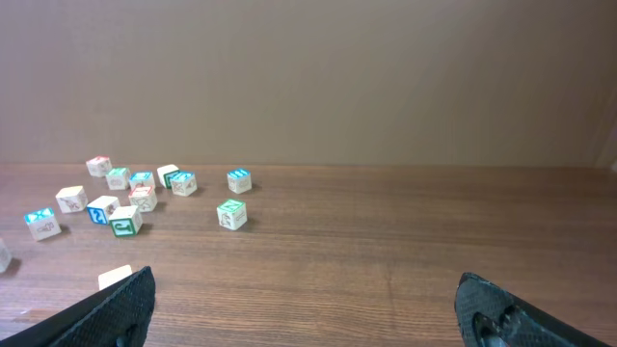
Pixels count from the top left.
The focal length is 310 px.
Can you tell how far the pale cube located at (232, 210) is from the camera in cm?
42.6
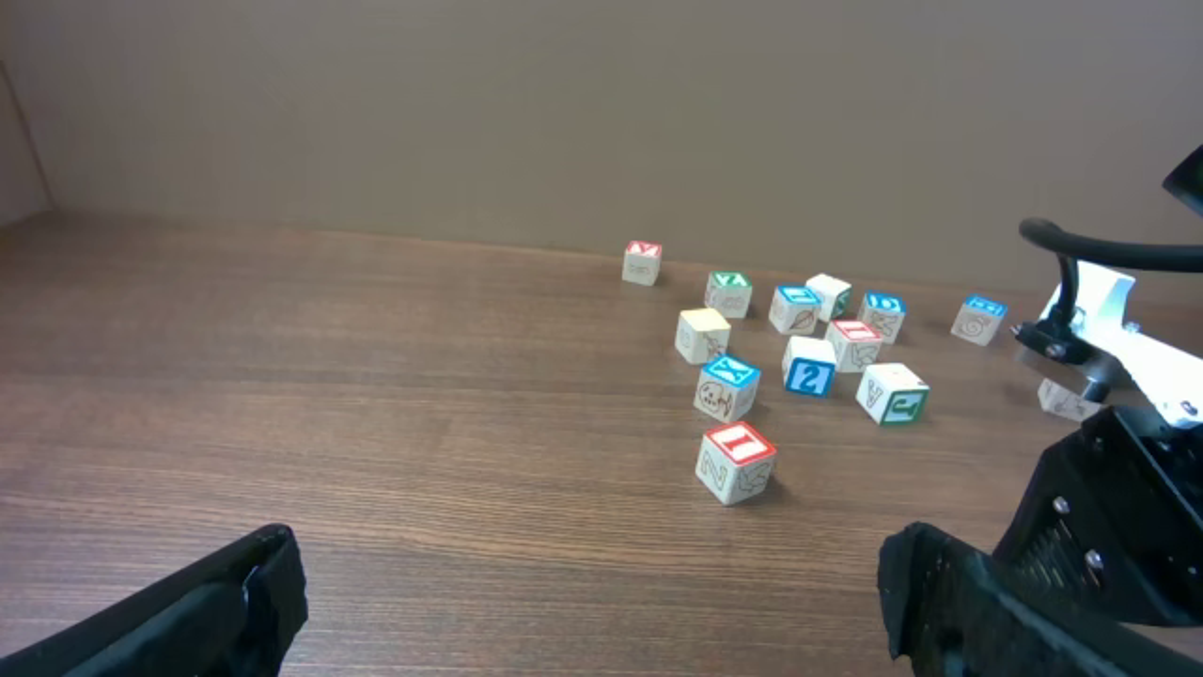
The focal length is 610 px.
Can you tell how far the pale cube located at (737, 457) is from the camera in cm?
32.7
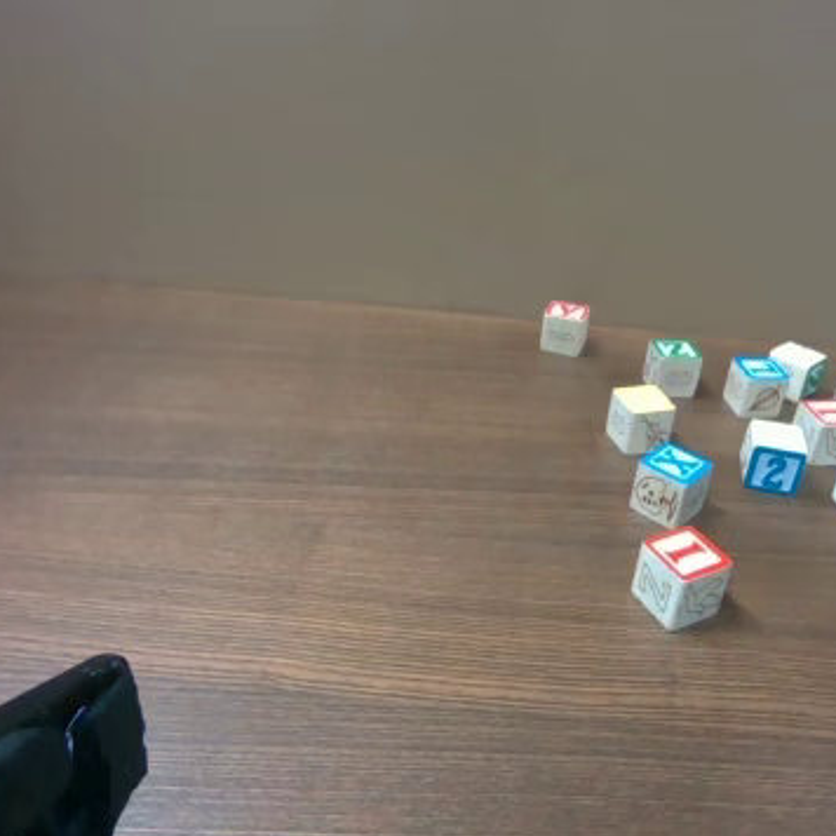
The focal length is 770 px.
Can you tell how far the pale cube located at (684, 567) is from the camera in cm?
33.0
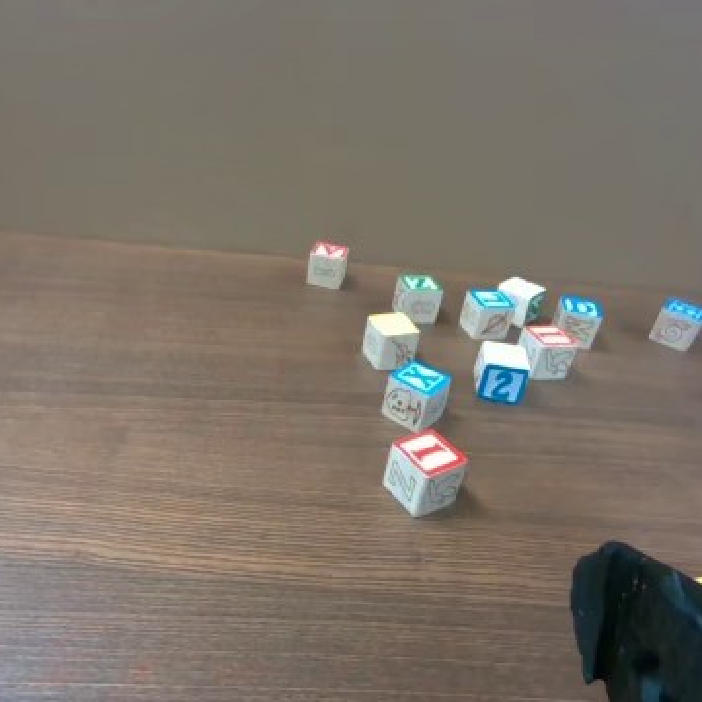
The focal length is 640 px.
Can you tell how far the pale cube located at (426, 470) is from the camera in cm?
32.4
